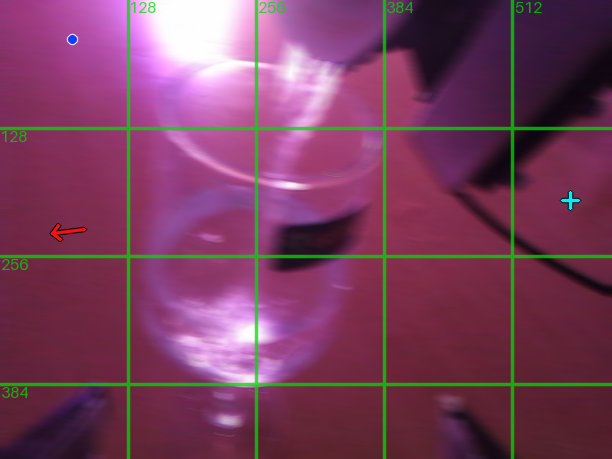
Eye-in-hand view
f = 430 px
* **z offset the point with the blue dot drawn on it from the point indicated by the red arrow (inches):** 7.7
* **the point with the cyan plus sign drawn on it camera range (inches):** 19.9
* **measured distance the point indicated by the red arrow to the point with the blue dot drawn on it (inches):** 12.7
